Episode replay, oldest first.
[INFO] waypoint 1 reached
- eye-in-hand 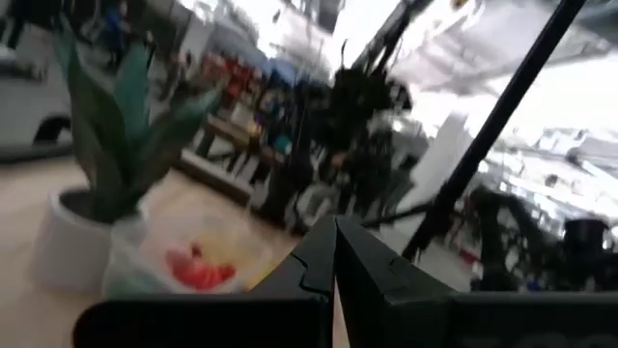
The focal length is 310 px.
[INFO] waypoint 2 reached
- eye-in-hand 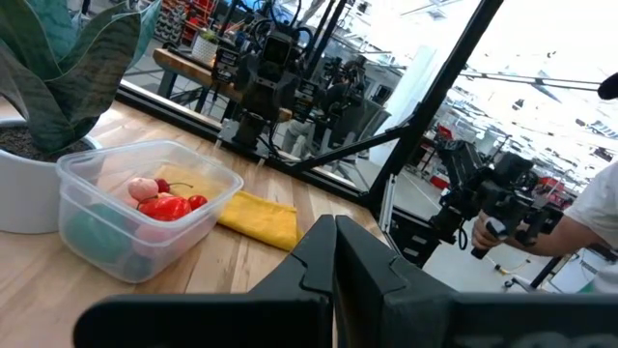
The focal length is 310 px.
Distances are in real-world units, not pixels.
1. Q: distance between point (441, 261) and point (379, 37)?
Estimated: 2.91 meters.
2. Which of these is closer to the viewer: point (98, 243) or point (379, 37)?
Point (98, 243), it seems.
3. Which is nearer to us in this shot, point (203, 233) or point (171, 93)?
Point (203, 233), I think.
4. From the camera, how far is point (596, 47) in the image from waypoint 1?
2.64 meters or so.
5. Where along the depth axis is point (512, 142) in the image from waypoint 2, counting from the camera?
Looks like 4.11 meters.
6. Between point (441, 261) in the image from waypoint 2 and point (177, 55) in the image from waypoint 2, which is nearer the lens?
Should be point (177, 55) in the image from waypoint 2.
